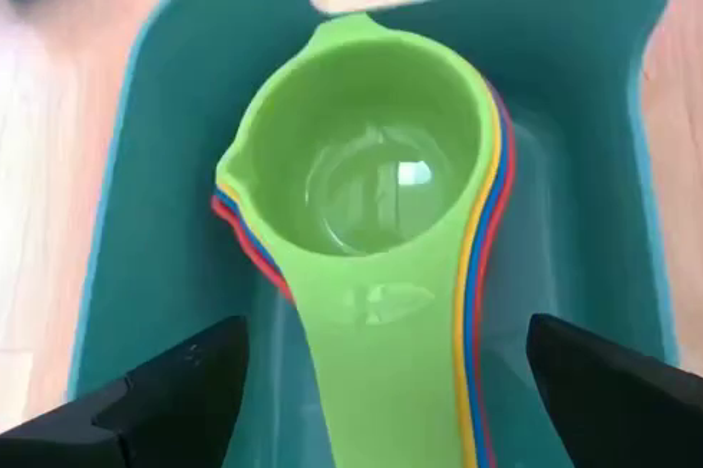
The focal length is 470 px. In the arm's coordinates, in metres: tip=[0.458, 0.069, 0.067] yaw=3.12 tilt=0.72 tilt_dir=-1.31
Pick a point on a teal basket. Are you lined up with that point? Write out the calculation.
Teal basket: pixel (577, 266)
Spot straight below the gripper: (389, 344)
Offset right in the image ≈ 0.056 m
Offset up in the image ≈ 0.032 m
Image right, in the arm's axes = (cos(yaw), sin(yaw)) = (cos(3.12), sin(3.12)) = (-1.000, 0.022)
Image up, in the arm's axes = (-sin(yaw), cos(yaw)) = (-0.022, -1.000)
Move = offset right × image right + offset up × image up = 0.056 × (-1.000, 0.022) + 0.032 × (-0.022, -1.000) = (-0.057, -0.031) m
New position = tip + move = (0.458, 0.069) + (-0.057, -0.031) = (0.401, 0.038) m
Length of the move = √((-0.057)² + (-0.031)²) = 0.065 m
Lined up (within 0.02 m)? 0.065 ≥ 0.02, so no
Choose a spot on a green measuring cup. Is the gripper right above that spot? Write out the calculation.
Green measuring cup: pixel (357, 165)
Spot straight below the gripper: (389, 344)
Offset right in the image ≈ -0.012 m
Offset up in the image ≈ 0.063 m
Image right, in the arm's axes = (cos(yaw), sin(yaw)) = (cos(3.12), sin(3.12)) = (-1.000, 0.022)
Image up, in the arm's axes = (-sin(yaw), cos(yaw)) = (-0.022, -1.000)
Move = offset right × image right + offset up × image up = -0.012 × (-1.000, 0.022) + 0.063 × (-0.022, -1.000) = (0.011, -0.063) m
New position = tip + move = (0.458, 0.069) + (0.011, -0.063) = (0.469, 0.006) m
Length of the move = √(0.011² + (-0.063)²) = 0.064 m
Lined up (within 0.02 m)? 0.064 ≥ 0.02, so no
